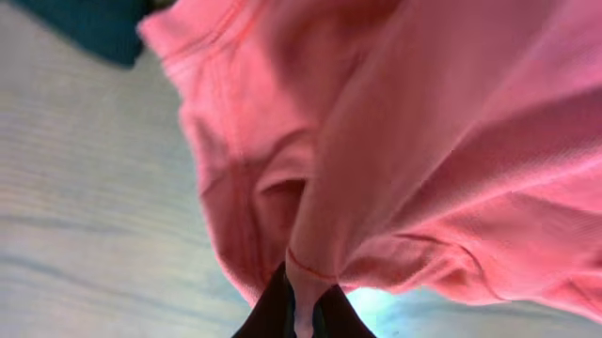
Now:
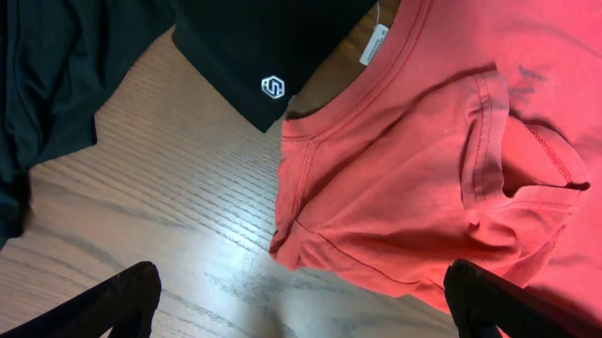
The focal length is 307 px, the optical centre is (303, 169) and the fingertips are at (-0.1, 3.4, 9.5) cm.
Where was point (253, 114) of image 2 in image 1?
[101, 40]
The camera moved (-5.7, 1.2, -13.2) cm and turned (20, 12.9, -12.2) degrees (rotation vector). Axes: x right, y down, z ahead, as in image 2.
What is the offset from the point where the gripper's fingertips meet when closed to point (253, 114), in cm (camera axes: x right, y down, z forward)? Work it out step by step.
In image 1: (101, 40)
Lens distortion: small
With the camera's turn undone = (101, 40) rotated by (-20, -12.9, 12.2) degrees = (40, 93)
Shift in x = 40 − 253 = -213 px
Pixels from centre = 40 − 303 = -263 px
Depth = (focal length × move right − pixels from centre × move ahead) ÷ shift = (307 × (-5.7) − (-263) × (-13.2)) ÷ (-213) = (-1749.9 − 3471.6) ÷ (-213) = -5221.5 ÷ (-213) = 24.5 cm
Right of the camera = (x − centre x) × depth ÷ focal length = (253 − 303) × 24.5 ÷ 307 = -4.0 cm
Down from the camera = (y − centre y) × depth ÷ focal length = (114 − 169) × 24.5 ÷ 307 = -4.4 cm
Offset = (right, down, depth) − fingertips = (-4.0, -4.4, 24.5) − (-0.1, 3.4, 9.5) = (-3.9, -7.8, 15.0) cm
Between the fingers? no
